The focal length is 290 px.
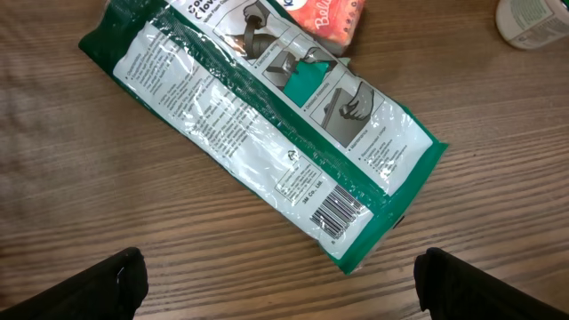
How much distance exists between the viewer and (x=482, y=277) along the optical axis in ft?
0.233

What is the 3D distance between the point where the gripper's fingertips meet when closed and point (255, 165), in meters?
0.133

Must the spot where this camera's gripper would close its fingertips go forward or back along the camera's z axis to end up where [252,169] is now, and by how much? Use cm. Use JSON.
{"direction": "forward", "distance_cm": 12.8}

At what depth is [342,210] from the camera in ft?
0.757

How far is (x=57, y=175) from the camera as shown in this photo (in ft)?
0.770

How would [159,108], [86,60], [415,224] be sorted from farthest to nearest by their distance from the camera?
[415,224]
[86,60]
[159,108]

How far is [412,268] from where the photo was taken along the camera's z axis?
273mm

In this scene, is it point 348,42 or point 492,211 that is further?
point 492,211

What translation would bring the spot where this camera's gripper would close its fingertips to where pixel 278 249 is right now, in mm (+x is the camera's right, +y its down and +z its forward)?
(-5, 45, 161)

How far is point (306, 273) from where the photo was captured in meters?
0.259

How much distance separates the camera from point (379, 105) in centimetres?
22.5

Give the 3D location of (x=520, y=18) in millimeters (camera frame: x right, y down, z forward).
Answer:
(230, -139, 280)

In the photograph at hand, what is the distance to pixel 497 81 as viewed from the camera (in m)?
0.297

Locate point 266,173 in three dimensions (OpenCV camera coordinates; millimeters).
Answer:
(-15, 10, 224)

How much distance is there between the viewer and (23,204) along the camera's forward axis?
0.755 ft

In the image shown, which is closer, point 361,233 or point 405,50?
point 361,233

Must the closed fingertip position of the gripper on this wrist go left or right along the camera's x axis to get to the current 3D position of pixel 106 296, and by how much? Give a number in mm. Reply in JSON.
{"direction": "left", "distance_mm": 47}

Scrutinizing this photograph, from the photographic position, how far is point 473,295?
7.1 cm

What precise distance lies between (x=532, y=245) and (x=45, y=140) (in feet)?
1.530

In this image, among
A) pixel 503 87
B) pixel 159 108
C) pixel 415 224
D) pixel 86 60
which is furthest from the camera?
pixel 503 87

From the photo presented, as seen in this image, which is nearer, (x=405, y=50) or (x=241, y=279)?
(x=241, y=279)

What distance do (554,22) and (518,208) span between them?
177 millimetres

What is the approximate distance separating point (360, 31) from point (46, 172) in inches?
11.95

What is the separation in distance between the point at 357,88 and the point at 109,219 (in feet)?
0.747

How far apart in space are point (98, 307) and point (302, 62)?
0.192 m

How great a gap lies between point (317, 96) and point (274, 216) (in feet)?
0.364

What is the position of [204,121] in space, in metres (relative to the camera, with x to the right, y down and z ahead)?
(-0.062, -0.030, 0.220)
